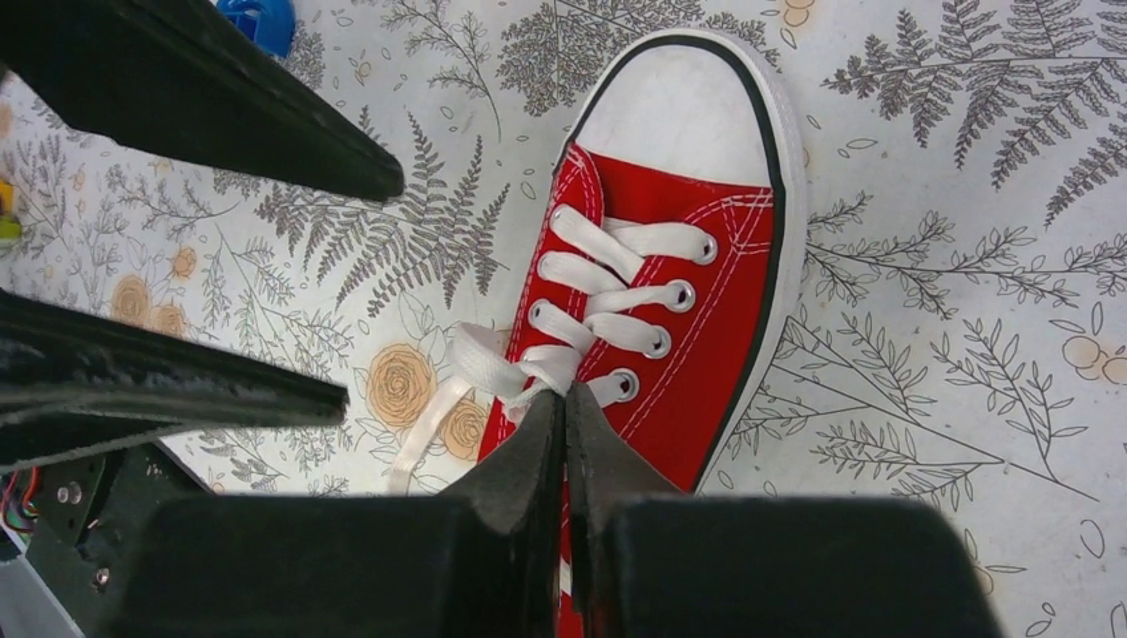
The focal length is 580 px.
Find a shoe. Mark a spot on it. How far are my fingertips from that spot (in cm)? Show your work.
Where the fingertips would meet: at (565, 396), depth ≈ 14.9 cm
Shoe: at (659, 295), depth ≈ 17.0 cm
Forward = object depth - fingertip depth = 17.0 - 14.9 = 2.1 cm
Right of the fingertips ≈ 2.8 cm
Down from the fingertips ≈ -2.7 cm
Distance = sqrt(forward^2 + right^2 + down^2) = sqrt(2.1^2 + 2.8^2 + (-2.7)^2) = 4.4 cm
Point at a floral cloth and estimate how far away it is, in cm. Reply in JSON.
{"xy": [941, 399], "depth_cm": 18.3}
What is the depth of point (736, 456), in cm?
20.7
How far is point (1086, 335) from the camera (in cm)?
17.0
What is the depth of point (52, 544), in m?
0.37
